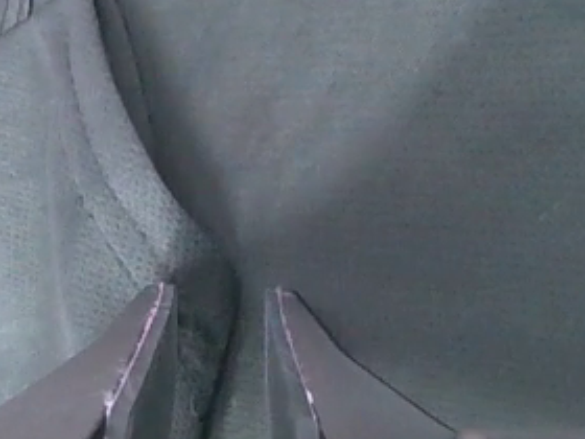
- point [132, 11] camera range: 0.155 metres
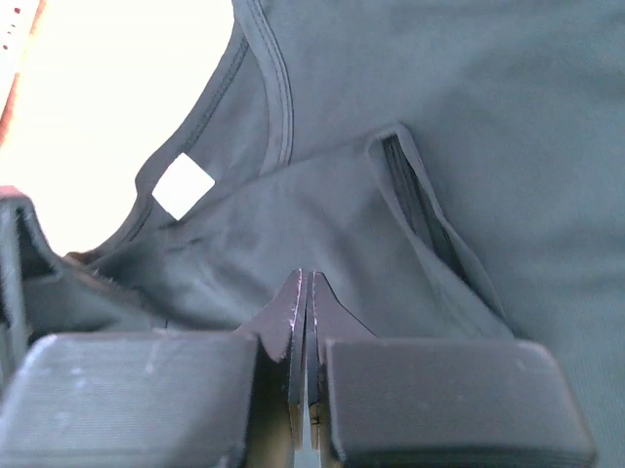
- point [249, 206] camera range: 0.215 metres
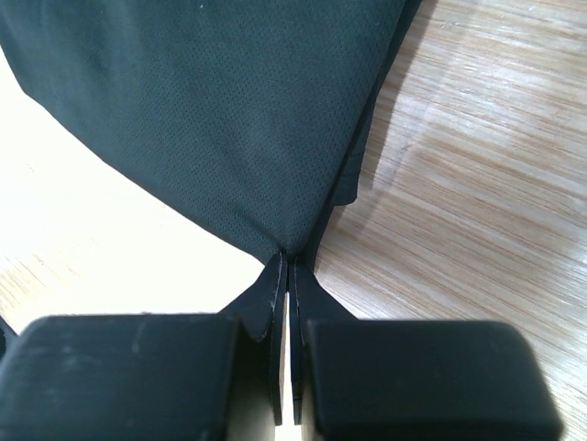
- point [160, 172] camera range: 0.181 metres
